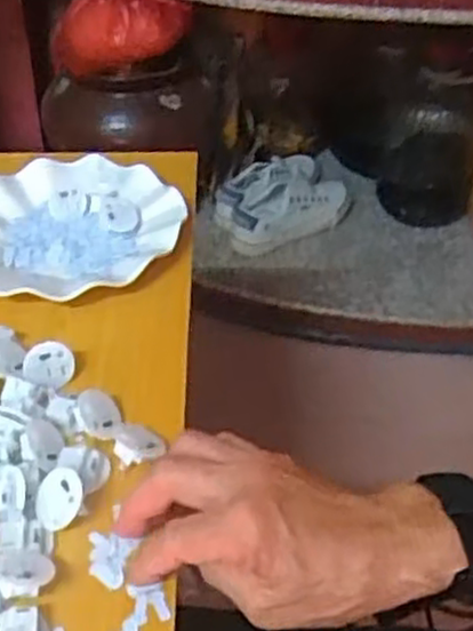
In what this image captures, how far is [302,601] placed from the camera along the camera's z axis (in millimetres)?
403

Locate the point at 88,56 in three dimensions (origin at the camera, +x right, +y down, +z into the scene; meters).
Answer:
(-0.231, -0.403, 1.240)

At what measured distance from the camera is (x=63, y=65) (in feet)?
4.185

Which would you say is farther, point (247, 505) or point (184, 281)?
point (184, 281)

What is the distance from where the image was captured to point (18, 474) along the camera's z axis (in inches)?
18.55

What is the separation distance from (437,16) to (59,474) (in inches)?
28.00

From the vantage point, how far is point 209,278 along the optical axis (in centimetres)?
132.6

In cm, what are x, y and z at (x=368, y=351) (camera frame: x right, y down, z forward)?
(20.5, 5.4, 131.3)

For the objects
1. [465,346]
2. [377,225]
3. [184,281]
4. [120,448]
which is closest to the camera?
[120,448]

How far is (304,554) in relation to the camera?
15.59 inches

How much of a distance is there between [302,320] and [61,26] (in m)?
0.601

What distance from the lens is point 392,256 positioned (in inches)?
53.13

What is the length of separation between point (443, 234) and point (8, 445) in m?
1.049

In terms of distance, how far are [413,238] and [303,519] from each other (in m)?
1.057

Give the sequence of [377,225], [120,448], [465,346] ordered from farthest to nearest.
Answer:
[377,225] → [465,346] → [120,448]

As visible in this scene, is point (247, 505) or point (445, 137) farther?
point (445, 137)

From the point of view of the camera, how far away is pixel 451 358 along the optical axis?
1.301m

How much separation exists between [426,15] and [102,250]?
0.521 m

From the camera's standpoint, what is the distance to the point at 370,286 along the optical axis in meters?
1.296

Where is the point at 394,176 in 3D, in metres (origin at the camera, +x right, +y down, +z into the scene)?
(0.263, -0.230, 1.357)

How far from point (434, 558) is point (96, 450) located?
7.93 inches

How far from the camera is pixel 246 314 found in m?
1.300

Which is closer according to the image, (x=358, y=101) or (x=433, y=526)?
(x=433, y=526)
